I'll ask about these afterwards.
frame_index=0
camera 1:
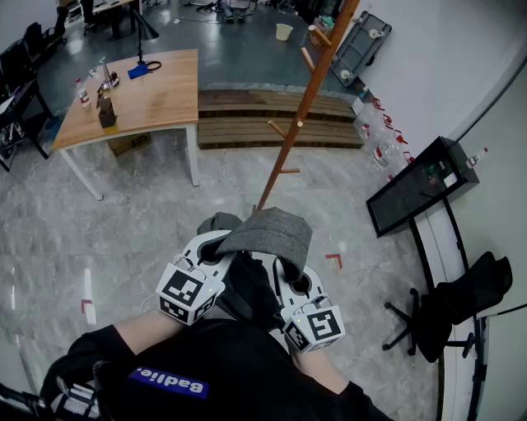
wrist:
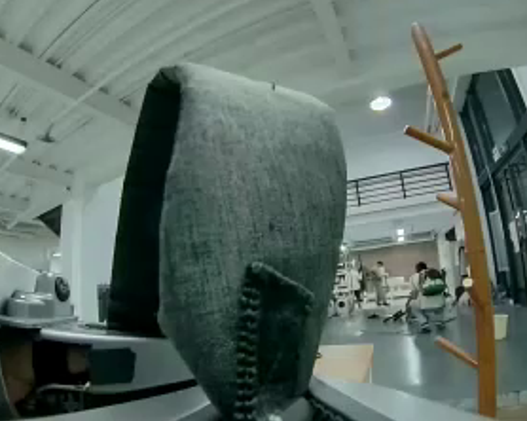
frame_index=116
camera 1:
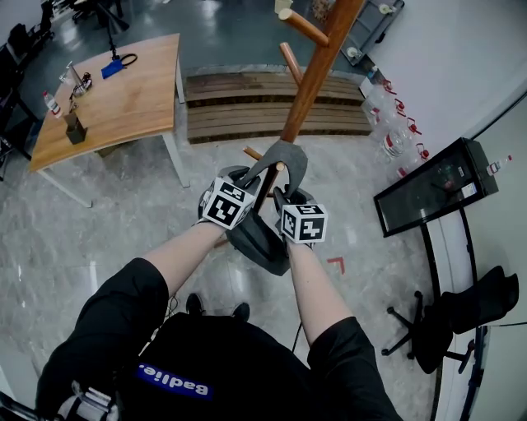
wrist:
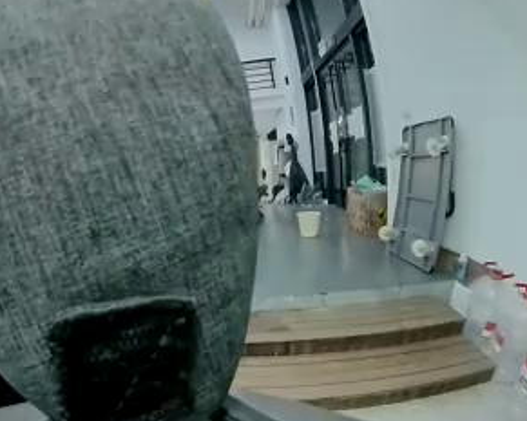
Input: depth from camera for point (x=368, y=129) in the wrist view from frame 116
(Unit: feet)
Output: 12.1
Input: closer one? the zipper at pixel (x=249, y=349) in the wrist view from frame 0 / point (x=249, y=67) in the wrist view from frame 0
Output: zipper at pixel (x=249, y=349) in the wrist view from frame 0
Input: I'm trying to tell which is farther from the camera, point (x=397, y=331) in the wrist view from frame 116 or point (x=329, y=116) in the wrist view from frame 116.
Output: point (x=329, y=116) in the wrist view from frame 116
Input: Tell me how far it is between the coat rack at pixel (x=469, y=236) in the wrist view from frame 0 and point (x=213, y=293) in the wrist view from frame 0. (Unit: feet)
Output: 1.6
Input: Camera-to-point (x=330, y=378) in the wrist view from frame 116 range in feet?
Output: 4.2
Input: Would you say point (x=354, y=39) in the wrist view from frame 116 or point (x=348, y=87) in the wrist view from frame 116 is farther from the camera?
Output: point (x=348, y=87) in the wrist view from frame 116
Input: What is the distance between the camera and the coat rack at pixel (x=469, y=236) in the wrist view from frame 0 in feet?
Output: 1.3
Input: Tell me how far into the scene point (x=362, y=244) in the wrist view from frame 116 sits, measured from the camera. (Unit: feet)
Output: 9.2
